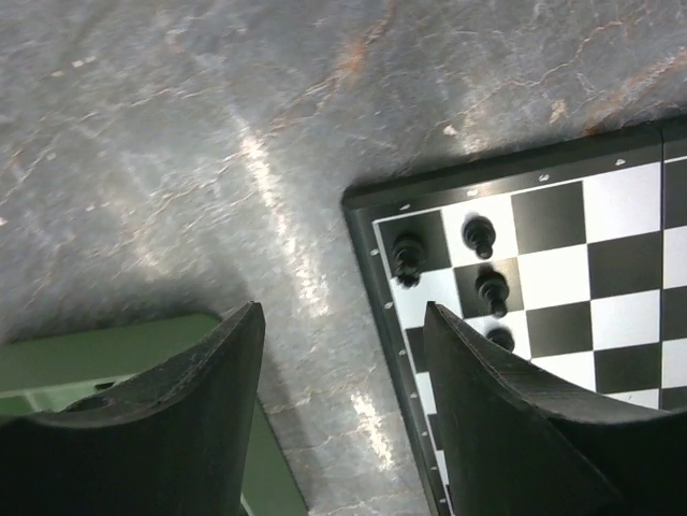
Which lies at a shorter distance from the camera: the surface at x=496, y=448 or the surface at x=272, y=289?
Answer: Looks like the surface at x=496, y=448.
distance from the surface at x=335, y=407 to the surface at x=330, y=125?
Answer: I get 0.183m.
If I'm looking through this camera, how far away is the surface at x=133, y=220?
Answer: Roughly 0.263m from the viewpoint.
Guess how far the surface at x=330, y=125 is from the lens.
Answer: It's about 0.224m away.
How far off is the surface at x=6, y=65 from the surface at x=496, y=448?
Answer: 0.281m or so.
